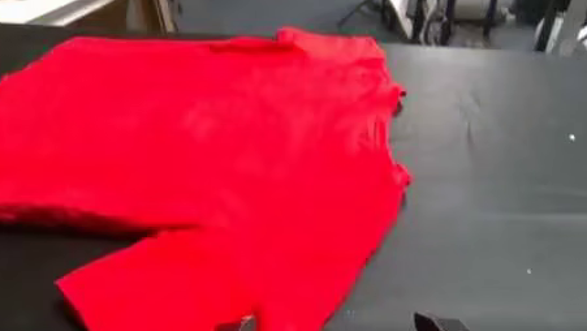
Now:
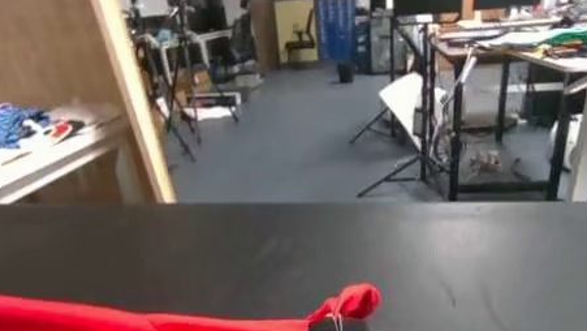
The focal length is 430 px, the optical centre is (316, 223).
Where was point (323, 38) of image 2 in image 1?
out of view
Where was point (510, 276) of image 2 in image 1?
[501, 90]
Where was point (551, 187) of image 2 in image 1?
hidden
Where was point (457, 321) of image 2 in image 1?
[464, 110]
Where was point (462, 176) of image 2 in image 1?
hidden
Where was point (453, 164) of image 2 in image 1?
hidden
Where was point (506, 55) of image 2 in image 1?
out of view
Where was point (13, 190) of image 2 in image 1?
[49, 22]
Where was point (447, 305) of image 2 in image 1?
[457, 102]
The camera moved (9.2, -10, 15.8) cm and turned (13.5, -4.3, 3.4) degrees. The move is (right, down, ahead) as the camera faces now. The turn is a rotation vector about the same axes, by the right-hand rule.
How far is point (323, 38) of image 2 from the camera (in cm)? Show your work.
In image 1: out of view, so can't triangulate
Estimated depth ~ 680.8 cm
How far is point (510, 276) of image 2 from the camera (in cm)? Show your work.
In image 1: (501, 90)
Lens distortion: small
Without the rotation = (501, 90) rotated by (-13.5, 4.3, -3.4) degrees = (526, 181)
Shift in y = 181 - 276 = -95 px
Pixels from centre = 181 - 223 = -42 px
Depth = (focal length * move down - pixels from centre * move ahead) / shift = (430 * (-10) - (-42) * 15.8) / (-95) = (-4300 - (-663.6)) / (-95) = -3636.4 / (-95) = 38.3 cm
